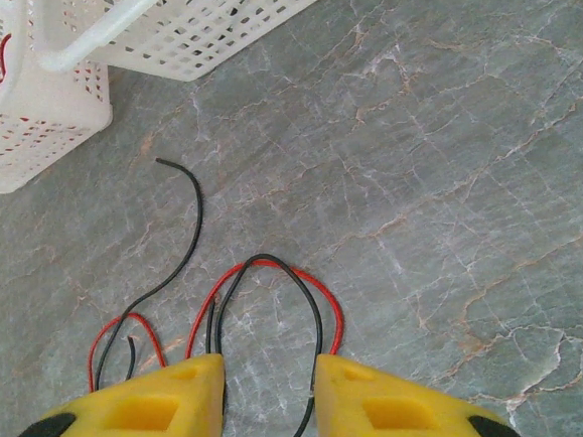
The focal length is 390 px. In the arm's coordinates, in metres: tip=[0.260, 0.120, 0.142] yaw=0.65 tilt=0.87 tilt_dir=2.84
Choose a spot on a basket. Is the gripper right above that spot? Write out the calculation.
Basket: pixel (5, 135)
Going straight down, the gripper lands at: (416, 341)
Gap right in the image ≈ -0.289 m
Gap up in the image ≈ 0.154 m
Image right, in the arm's axes = (cos(yaw), sin(yaw)) = (cos(0.65), sin(0.65)) = (0.796, 0.605)
Image up, in the arm's axes = (-sin(yaw), cos(yaw)) = (-0.605, 0.796)
Move = gap right · image right + gap up · image up = -0.289 · (0.796, 0.605) + 0.154 · (-0.605, 0.796) = (-0.323, -0.052) m
New position = tip + move = (0.260, 0.120) + (-0.323, -0.052) = (-0.063, 0.068) m
Distance to move = √((-0.323)² + (-0.052)²) = 0.327 m
Lined up (within 0.02 m)? 0.327 ≥ 0.02, so no
